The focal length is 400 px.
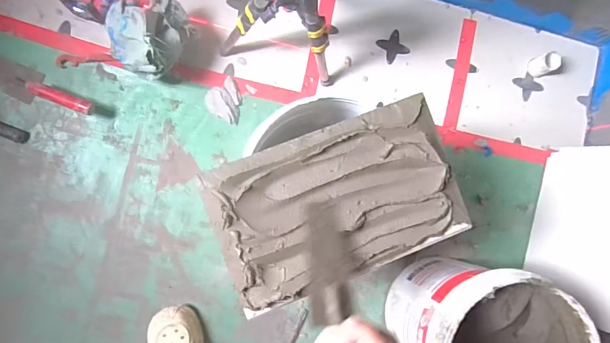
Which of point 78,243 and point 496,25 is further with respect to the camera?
point 496,25

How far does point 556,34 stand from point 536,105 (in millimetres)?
192

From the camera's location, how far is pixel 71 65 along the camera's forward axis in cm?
98.5

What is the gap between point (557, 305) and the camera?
805mm

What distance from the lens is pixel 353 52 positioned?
3.429 feet

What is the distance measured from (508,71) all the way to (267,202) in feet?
2.713

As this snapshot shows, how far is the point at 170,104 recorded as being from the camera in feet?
3.298

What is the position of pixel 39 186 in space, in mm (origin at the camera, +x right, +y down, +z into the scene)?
(-635, 37, 961)

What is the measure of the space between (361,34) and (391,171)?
541 millimetres

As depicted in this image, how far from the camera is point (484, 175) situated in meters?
1.073

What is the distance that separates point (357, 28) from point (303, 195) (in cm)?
60.5

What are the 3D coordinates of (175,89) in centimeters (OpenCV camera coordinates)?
(-32.3, -20.4, 100.3)

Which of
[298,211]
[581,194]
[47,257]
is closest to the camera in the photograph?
[298,211]

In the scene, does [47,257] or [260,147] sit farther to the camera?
[47,257]

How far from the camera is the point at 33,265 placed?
0.940 m

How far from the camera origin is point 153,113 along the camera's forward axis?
3.294 ft

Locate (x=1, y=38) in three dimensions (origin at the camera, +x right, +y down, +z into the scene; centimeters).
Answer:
(-70.9, -31.1, 93.6)

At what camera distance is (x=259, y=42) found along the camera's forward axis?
1.032m

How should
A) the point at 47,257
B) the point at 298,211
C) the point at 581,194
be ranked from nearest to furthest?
the point at 298,211, the point at 47,257, the point at 581,194

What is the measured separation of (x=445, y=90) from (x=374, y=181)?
555 millimetres

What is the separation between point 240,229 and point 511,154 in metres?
0.817

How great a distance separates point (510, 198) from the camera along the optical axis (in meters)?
1.078

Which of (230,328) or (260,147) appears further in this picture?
(230,328)
